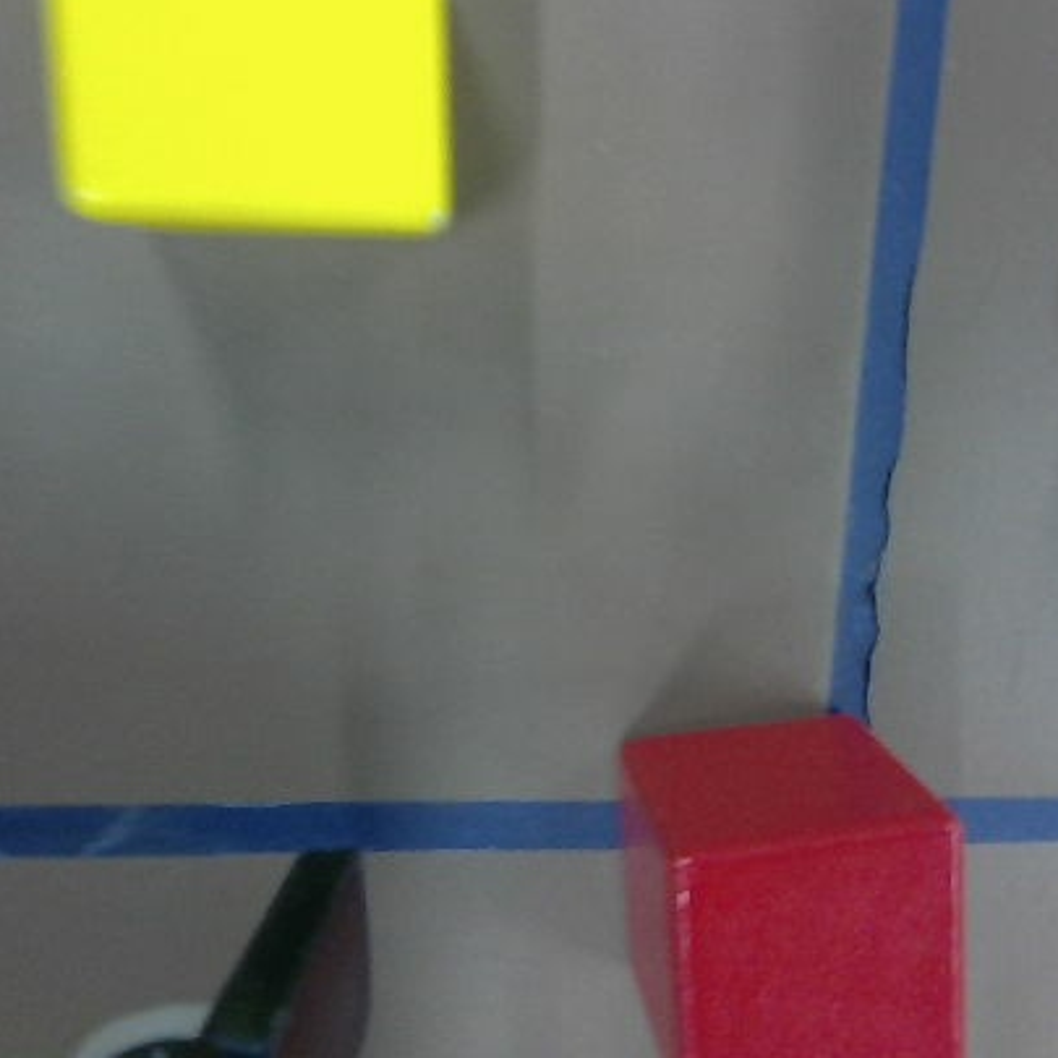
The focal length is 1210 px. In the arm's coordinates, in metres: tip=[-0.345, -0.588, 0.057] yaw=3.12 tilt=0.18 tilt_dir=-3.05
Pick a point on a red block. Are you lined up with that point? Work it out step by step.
Red block: at (790, 860)
Where the gripper would land: (629, 701)
Gap right in the picture ≈ 0.016 m
Gap up in the picture ≈ -0.012 m
Picture right, in the arm's axes = (cos(yaw), sin(yaw)) = (cos(3.12), sin(3.12)) = (-1.000, 0.022)
Picture up, in the arm's axes = (-sin(yaw), cos(yaw)) = (-0.022, -1.000)
Move = gap right * picture right + gap up * picture up = 0.016 * (-1.000, 0.022) + (-0.012) * (-0.022, -1.000) = (-0.016, 0.012) m
Goal = tip + move = (-0.345, -0.588) + (-0.016, 0.012) = (-0.361, -0.576) m
Distance to move = sqrt((-0.016)^2 + 0.012^2) = 0.02000 m
Lined up (within 0.02 m)? 0.02000 >= 0.02, so no
